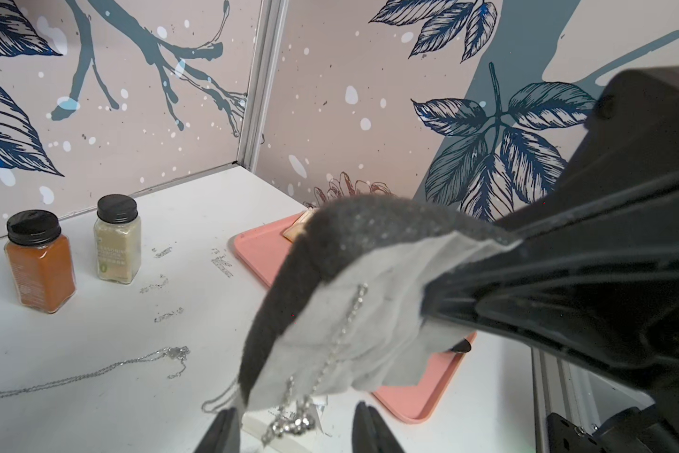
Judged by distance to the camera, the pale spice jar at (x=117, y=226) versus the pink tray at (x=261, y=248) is closer.
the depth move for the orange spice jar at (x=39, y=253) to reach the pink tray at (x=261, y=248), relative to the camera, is farther
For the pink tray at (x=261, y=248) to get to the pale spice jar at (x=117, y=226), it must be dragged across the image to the left.
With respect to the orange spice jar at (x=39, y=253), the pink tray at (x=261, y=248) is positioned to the right in the frame.
